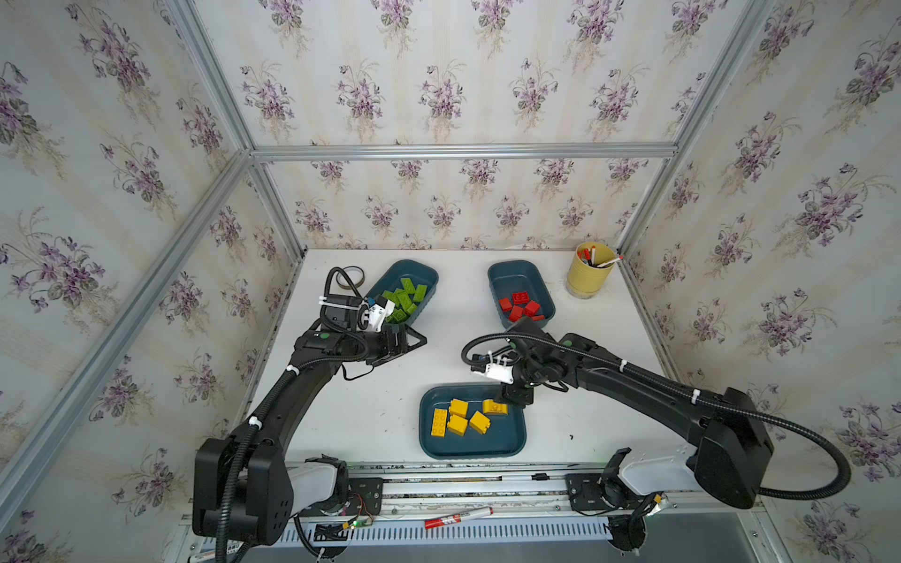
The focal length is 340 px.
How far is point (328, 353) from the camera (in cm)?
56.4
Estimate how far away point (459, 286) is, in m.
1.128
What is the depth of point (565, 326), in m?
1.044
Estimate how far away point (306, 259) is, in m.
1.213
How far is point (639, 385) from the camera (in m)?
0.495
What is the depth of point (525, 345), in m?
0.647
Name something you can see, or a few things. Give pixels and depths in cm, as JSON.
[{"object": "green lego brick", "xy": [407, 283], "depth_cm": 112.2}, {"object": "small yellow lego brick", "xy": [457, 424], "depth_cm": 82.2}, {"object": "yellow lego brick", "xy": [458, 406], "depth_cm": 85.1}, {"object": "long yellow lego brick", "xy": [439, 417], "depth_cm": 84.7}, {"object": "green lego brick upright", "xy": [418, 294], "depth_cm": 109.5}]
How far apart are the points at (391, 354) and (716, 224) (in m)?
0.862
